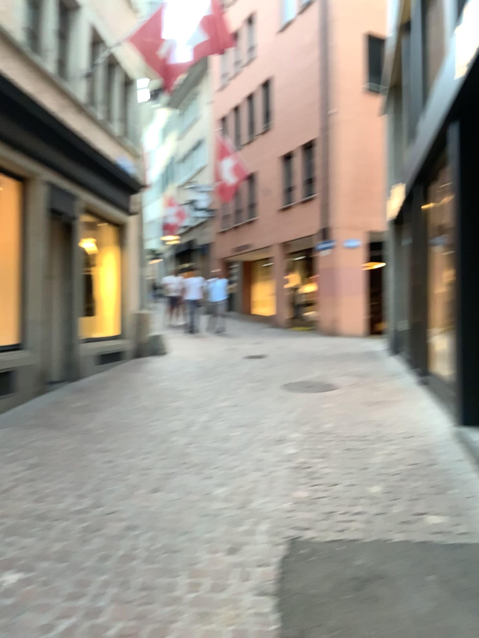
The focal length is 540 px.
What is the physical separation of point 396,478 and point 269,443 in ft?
3.92

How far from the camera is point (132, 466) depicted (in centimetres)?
395

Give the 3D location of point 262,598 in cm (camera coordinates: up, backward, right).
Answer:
(-120, -225, 10)

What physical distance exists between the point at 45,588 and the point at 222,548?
0.84m

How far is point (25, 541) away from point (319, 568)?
5.05ft

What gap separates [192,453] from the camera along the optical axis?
424 cm

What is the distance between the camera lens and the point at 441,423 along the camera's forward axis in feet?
15.8

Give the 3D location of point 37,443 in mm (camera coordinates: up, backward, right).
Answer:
(-1108, -4508, -1691)

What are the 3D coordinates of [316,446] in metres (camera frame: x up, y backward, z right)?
(-1.09, -4.37, 0.64)

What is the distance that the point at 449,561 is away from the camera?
2.54 metres

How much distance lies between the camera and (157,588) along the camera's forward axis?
7.67 ft

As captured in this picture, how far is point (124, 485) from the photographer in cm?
356

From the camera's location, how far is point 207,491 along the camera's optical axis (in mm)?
3455

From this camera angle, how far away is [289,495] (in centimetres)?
335

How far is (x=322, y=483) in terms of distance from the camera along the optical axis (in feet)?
11.7
